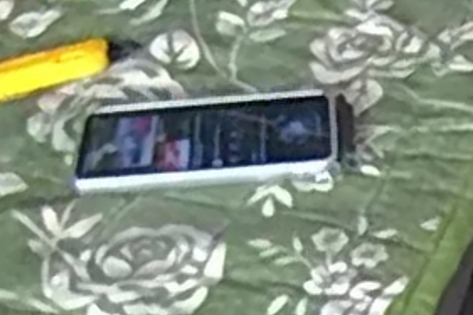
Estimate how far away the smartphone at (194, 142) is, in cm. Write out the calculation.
Opposite edges: (76, 152), (343, 133)
Physical span across the line of sight ≈ 16.5 cm
Span in the image = √((343 − 76)² + (152 − 133)²) = 268 px
Focal length ≈ 1130 px
Depth = focal length × physical span / span in the image = 1130 × 16.5 / 268 = 69.6 cm
